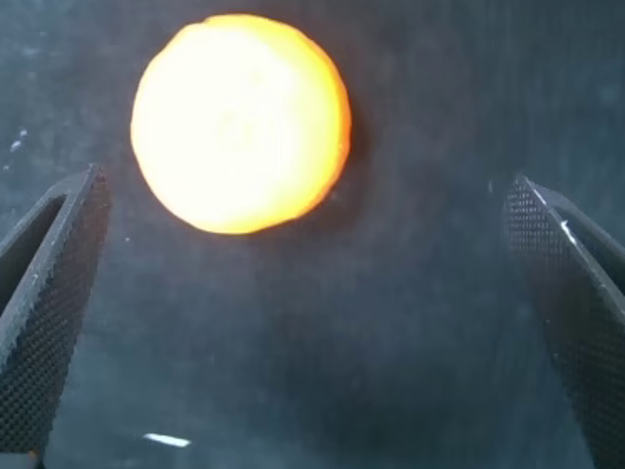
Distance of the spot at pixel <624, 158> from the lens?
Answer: 22.0 cm.
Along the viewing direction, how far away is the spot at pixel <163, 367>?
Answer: 23.9 cm.
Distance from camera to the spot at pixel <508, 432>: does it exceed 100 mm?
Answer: Yes.
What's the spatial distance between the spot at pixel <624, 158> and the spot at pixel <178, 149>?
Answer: 17.1 cm.
